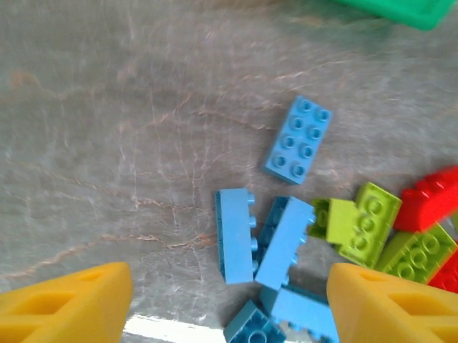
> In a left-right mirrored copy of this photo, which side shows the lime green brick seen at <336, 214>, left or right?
left
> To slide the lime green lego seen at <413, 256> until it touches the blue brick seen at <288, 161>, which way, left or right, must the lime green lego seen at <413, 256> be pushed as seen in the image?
left
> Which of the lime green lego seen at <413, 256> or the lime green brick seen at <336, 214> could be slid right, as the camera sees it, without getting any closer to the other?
the lime green lego
